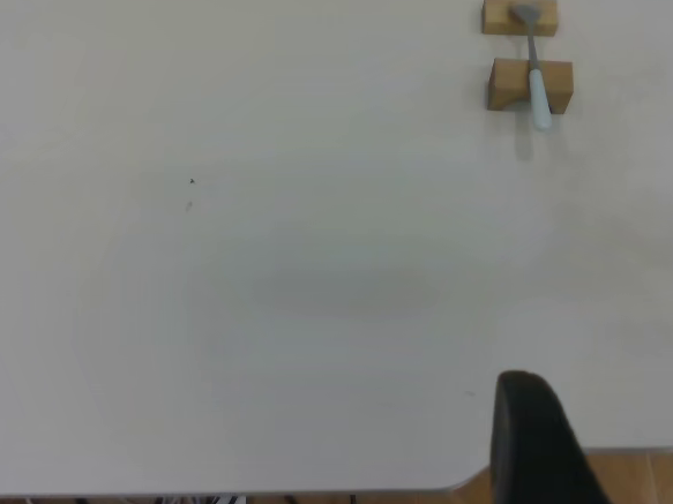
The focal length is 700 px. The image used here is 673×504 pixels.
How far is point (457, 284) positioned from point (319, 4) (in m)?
0.290

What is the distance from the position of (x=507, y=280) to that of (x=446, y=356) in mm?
74

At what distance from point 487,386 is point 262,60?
12.93 inches

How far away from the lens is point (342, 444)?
45.8cm

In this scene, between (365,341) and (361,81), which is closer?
(365,341)

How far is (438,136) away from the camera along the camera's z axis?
562mm

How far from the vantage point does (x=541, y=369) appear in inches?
18.69

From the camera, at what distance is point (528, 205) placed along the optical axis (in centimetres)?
53.1

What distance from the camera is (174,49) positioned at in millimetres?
611

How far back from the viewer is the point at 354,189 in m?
0.543

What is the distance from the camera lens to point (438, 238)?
522mm

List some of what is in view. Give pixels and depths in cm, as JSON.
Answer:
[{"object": "wooden floor", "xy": [649, 489], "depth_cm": 136.0}, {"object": "blue spoon", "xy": [536, 68], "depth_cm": 54.3}]

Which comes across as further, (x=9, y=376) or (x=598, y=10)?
(x=598, y=10)

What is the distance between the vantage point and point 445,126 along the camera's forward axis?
567 mm

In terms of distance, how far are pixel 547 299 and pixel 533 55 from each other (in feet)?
0.681

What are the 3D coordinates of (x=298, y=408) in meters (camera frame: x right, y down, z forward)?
(-0.025, 0.104, 0.469)

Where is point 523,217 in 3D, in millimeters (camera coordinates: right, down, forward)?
(140, -26, 527)

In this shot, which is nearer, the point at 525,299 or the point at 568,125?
the point at 525,299
